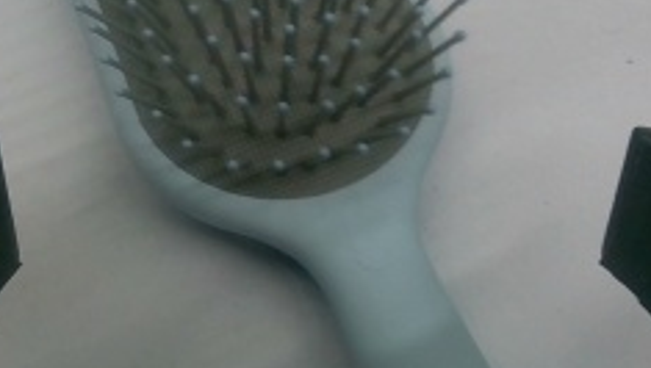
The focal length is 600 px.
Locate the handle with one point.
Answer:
[414, 361]

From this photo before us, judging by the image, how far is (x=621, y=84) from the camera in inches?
5.91

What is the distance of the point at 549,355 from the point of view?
12.7 cm

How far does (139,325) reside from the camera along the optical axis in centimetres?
12.2

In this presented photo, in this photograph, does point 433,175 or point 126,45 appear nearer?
point 126,45

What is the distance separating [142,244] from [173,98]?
35 millimetres

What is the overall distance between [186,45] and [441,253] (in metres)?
0.07

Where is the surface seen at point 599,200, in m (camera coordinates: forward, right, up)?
(0.139, 0.061, -0.004)

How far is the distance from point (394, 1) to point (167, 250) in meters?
0.07

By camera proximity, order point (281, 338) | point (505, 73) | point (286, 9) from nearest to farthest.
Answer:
1. point (286, 9)
2. point (281, 338)
3. point (505, 73)

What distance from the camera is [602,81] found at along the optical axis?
0.15 m

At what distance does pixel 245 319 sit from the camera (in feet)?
0.41

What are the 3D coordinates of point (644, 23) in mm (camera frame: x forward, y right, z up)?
(157, 80, 40)

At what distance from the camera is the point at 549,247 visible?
0.442 ft

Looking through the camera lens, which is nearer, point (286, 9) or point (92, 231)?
point (286, 9)

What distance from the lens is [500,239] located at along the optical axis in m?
0.14

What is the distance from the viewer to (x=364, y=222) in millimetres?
112

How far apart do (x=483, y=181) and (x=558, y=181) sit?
0.67 inches
